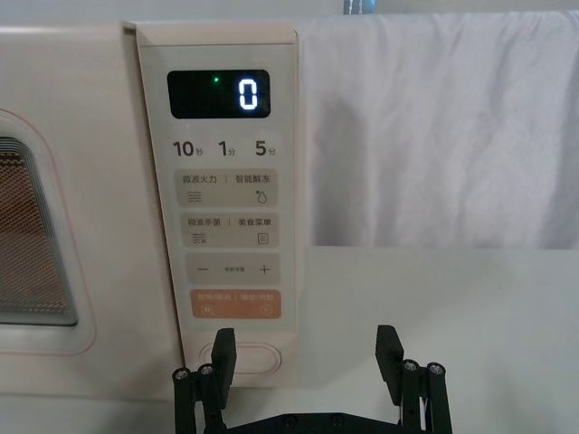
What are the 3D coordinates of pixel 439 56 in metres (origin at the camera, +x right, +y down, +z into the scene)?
(0.206, -0.223, 0.484)

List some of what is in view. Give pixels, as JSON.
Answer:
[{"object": "button", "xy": [242, 358]}]

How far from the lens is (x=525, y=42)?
472 mm

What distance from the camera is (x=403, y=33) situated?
1.560ft

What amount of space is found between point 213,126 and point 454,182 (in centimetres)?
46.0

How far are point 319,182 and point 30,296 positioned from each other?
1.312 feet

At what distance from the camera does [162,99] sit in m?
0.185

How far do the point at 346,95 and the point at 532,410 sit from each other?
0.413 metres

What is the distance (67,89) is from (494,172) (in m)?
0.551

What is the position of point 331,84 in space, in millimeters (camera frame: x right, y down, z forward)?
(60, -190, 501)

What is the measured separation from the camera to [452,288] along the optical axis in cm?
40.3

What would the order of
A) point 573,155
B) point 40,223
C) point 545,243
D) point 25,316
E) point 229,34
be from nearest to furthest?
point 229,34
point 40,223
point 25,316
point 573,155
point 545,243

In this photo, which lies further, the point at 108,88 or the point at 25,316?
the point at 25,316

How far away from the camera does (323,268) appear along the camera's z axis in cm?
44.7

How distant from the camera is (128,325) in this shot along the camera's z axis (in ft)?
0.797

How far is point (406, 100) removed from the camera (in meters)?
0.505

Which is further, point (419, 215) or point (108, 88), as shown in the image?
point (419, 215)

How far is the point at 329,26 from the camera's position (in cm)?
47.5
